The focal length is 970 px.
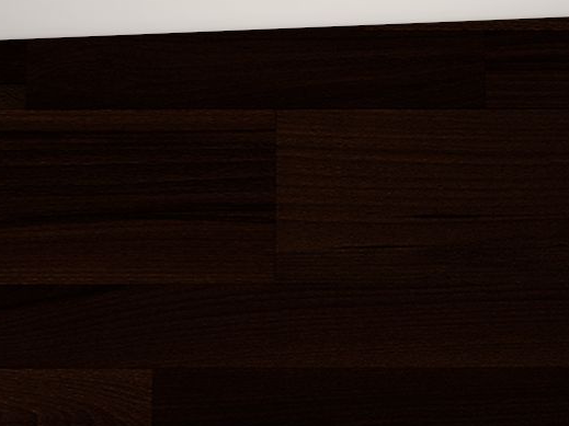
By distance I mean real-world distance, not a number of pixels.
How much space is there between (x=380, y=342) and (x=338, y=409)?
0.04 m

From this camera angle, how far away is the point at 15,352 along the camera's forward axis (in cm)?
48

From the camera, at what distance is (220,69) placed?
48 cm

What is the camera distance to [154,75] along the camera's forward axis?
483 millimetres

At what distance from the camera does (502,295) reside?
0.47m

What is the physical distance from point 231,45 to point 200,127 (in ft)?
0.15

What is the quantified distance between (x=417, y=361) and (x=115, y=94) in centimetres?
20

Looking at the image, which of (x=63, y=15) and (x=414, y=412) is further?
(x=414, y=412)

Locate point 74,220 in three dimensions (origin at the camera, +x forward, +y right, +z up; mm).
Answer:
(482, -104, -3)

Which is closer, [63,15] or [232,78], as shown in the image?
[63,15]

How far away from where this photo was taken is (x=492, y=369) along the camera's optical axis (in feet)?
1.54

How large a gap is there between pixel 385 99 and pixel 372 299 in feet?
0.33

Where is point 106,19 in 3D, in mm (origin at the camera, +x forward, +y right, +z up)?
(349, -65, 71)

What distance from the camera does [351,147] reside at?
478mm

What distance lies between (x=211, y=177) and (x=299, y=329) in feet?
0.28

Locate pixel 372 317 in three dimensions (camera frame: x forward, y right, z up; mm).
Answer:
(474, 43, -50)

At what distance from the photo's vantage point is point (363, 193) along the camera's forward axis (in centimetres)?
48

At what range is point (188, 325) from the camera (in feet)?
1.56

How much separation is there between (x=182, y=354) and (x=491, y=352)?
150 millimetres

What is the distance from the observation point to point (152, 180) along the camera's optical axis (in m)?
0.48
